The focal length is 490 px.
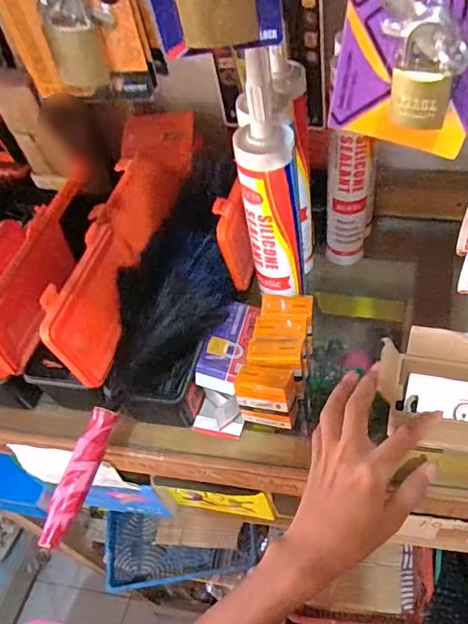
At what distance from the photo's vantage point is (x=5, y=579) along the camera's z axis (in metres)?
1.426

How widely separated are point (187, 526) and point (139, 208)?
23.71 inches

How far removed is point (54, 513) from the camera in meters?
0.395

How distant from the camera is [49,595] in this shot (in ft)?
4.755

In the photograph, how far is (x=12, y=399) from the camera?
1.789 feet

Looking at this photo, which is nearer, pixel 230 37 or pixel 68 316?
pixel 230 37

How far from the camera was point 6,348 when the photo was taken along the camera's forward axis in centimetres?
47.6

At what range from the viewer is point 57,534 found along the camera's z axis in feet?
1.279

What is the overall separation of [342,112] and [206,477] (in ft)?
1.213

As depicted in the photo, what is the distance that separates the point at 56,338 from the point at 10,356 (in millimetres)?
81

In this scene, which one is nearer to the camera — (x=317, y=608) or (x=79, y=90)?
(x=79, y=90)

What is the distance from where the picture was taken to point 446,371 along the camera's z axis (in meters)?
0.429

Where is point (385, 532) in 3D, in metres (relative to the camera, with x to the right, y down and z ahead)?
(0.121, 0.177, 0.345)

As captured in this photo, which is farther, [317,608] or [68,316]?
[317,608]

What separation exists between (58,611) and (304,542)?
4.723 feet

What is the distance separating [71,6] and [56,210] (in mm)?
319

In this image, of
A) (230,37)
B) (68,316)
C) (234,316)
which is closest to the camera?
(230,37)

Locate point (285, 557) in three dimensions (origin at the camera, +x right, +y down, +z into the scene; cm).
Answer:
(4.0, 19.2, 34.3)

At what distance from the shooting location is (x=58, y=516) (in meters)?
0.394

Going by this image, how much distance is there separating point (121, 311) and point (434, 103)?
37.1cm

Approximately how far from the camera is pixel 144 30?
0.283 meters

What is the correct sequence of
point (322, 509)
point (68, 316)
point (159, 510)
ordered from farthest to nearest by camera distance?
1. point (159, 510)
2. point (68, 316)
3. point (322, 509)

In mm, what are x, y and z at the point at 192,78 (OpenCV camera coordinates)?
(-36, -246, 635)
